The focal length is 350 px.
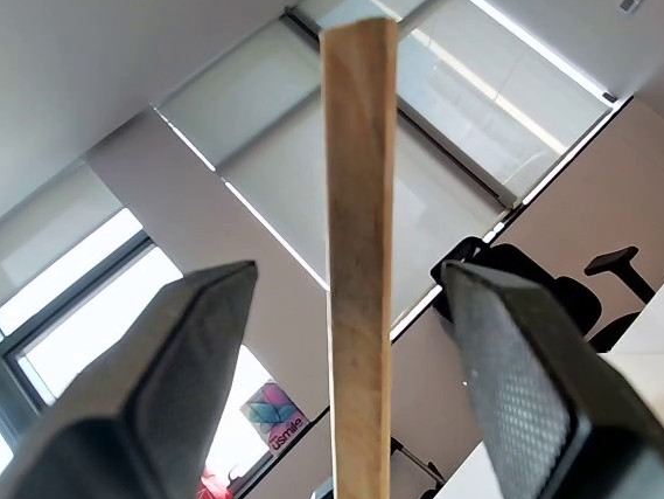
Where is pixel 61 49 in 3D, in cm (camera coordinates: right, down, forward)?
(-101.4, -74.7, 136.4)

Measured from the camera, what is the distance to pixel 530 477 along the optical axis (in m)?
0.060

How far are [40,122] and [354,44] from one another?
194.0 centimetres

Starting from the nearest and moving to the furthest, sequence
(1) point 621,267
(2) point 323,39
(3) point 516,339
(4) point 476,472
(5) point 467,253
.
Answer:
1. (3) point 516,339
2. (2) point 323,39
3. (4) point 476,472
4. (1) point 621,267
5. (5) point 467,253

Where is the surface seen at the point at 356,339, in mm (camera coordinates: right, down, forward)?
(7, 26, 101)

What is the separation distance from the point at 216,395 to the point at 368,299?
0.145 feet

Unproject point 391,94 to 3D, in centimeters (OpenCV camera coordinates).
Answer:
(1.5, -3.9, 8.9)

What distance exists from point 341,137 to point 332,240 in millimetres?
27

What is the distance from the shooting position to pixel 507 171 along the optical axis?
6.651 ft

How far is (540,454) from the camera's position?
0.187 feet

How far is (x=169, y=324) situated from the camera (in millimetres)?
66

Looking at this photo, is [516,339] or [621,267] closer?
[516,339]

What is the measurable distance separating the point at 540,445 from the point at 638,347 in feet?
2.502

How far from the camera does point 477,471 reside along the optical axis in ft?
2.243

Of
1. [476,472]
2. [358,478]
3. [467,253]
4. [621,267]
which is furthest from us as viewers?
[467,253]

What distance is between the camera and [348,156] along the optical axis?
93 mm

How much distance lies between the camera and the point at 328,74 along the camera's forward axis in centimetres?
9.1

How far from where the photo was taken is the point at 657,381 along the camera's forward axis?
1.677 ft

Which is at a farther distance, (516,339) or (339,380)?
(339,380)

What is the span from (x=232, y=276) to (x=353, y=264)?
0.103 ft

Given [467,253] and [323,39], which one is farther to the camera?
[467,253]

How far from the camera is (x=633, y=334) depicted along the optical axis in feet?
2.136
